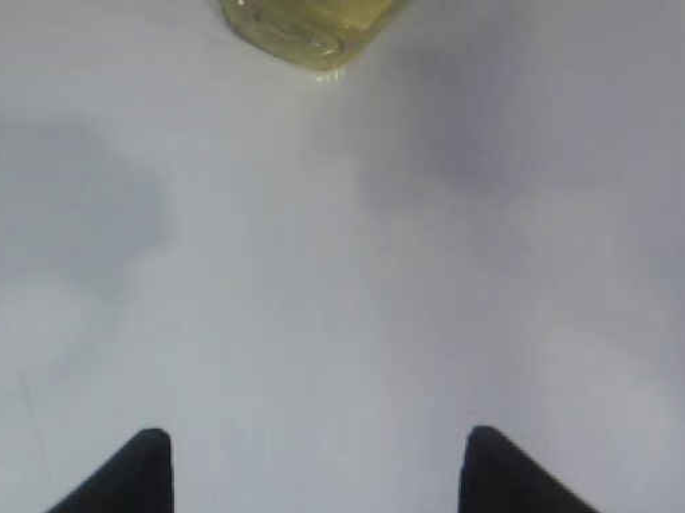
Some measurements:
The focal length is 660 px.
Prompt: Do you know how far the fingertips are from the bottle at x=315, y=34? I need it in cm.
Response: 18.2cm

